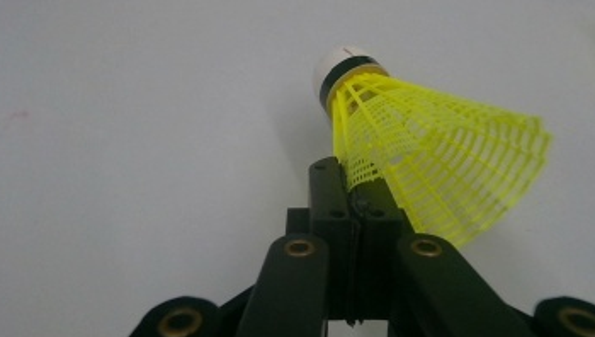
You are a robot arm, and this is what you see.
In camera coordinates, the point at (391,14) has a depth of 201 mm.
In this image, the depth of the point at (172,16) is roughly 196 mm.
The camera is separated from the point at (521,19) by 202 mm.
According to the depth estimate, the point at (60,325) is 126 mm from the camera.
